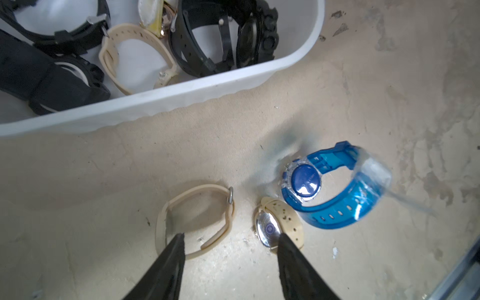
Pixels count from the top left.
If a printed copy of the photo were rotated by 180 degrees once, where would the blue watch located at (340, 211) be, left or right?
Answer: left
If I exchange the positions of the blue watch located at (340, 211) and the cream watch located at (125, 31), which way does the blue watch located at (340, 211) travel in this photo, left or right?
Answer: left
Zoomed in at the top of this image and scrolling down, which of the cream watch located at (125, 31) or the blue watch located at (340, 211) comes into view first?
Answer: the cream watch
